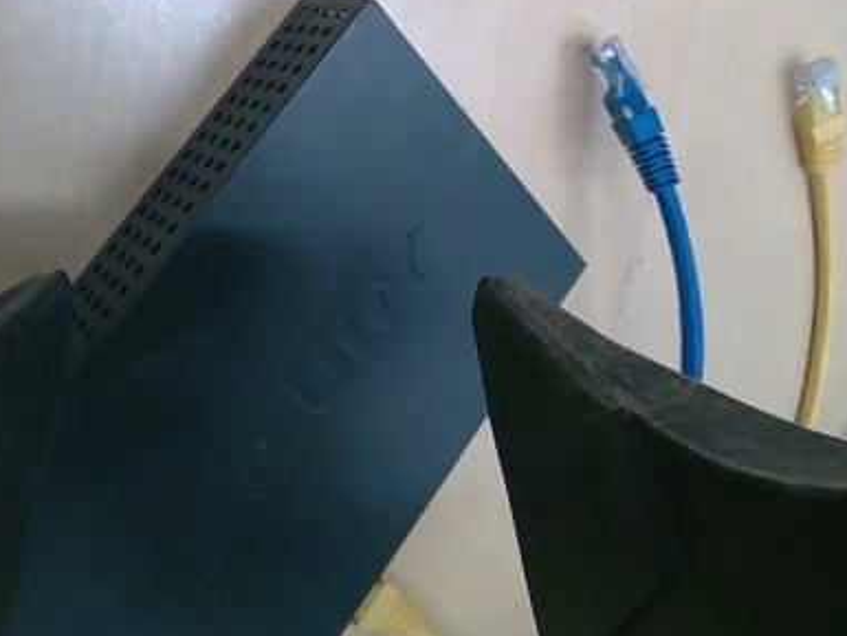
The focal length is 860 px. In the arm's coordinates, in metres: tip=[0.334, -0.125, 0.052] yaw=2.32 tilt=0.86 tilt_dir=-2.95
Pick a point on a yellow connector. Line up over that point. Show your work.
Yellow connector: pixel (817, 80)
Going straight down, the gripper lands at: (225, 266)
Error right in the image ≈ 0.235 m
Error up in the image ≈ 0.026 m
Image right, in the arm's axes = (cos(yaw), sin(yaw)) = (cos(2.32), sin(2.32)) = (-0.681, 0.732)
Image up, in the arm's axes = (-sin(yaw), cos(yaw)) = (-0.732, -0.681)
Move = error right × image right + error up × image up = 0.235 × (-0.681, 0.732) + 0.026 × (-0.732, -0.681) = (-0.179, 0.154) m
Target = tip + move = (0.334, -0.125) + (-0.179, 0.154) = (0.155, 0.029) m
Length of the move = √((-0.179)² + 0.154²) = 0.236 m
Already lined up (within 0.02 m)? 0.236 ≥ 0.02, so no
